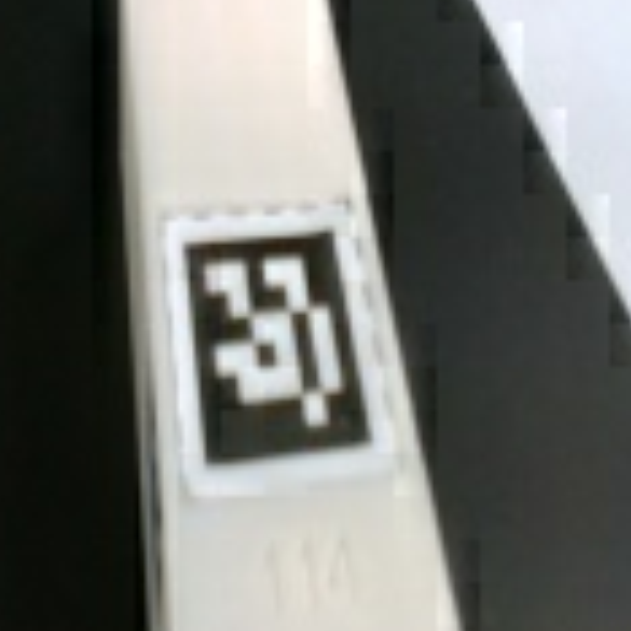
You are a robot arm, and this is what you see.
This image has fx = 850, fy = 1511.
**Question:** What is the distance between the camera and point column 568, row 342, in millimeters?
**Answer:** 154

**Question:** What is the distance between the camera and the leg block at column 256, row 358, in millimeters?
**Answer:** 98

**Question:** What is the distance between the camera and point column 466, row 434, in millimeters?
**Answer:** 142

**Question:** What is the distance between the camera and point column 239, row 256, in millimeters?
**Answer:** 105

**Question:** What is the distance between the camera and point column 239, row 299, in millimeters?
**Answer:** 102

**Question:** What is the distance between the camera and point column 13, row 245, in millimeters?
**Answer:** 145

